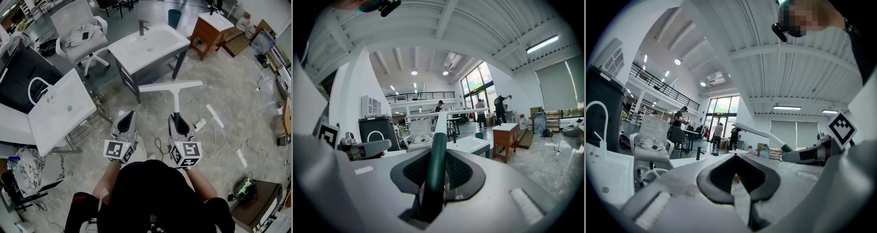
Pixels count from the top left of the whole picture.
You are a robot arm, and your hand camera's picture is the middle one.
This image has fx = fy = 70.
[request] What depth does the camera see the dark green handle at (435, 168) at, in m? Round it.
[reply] approx. 0.08 m
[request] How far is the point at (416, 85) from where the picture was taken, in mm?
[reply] approx. 6175 mm
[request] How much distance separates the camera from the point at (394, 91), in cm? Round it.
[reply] approx. 574 cm
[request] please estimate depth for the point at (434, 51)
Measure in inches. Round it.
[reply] approx. 152 in
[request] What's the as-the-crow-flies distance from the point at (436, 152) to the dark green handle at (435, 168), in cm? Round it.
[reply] approx. 2 cm
